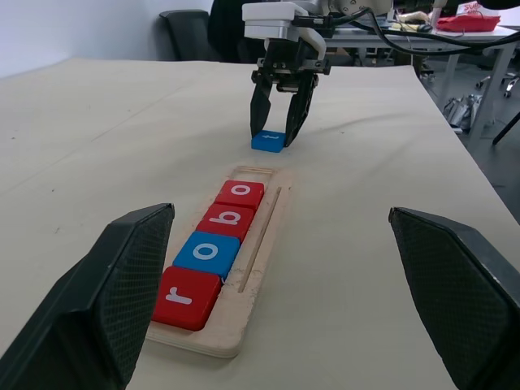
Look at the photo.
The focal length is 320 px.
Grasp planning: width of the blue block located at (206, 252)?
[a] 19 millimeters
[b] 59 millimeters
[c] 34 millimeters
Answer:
c
